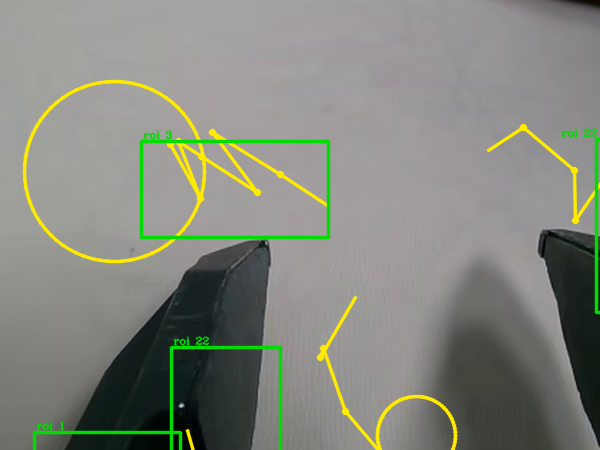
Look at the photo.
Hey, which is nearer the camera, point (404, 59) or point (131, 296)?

point (131, 296)

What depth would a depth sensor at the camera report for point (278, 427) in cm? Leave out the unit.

9.7

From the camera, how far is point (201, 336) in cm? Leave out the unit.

6.9

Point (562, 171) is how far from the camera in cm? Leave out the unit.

14.0

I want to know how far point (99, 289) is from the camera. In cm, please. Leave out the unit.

11.3

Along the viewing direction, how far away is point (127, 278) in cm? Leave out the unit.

11.5

